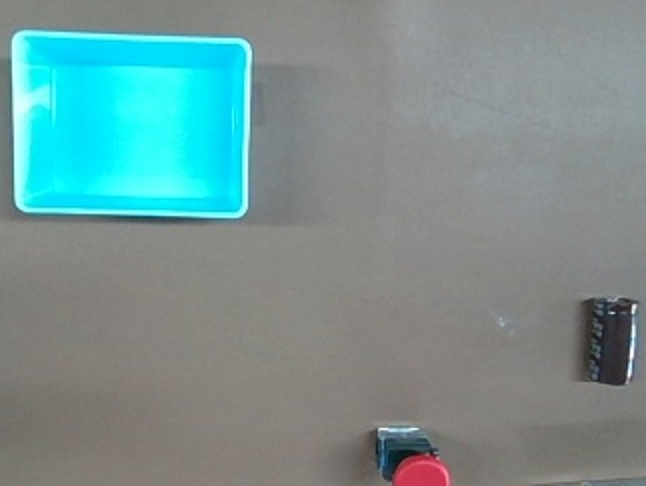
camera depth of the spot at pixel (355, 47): 55.6 cm
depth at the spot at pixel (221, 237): 55.4 cm
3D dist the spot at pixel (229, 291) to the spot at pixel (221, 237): 3.9 cm
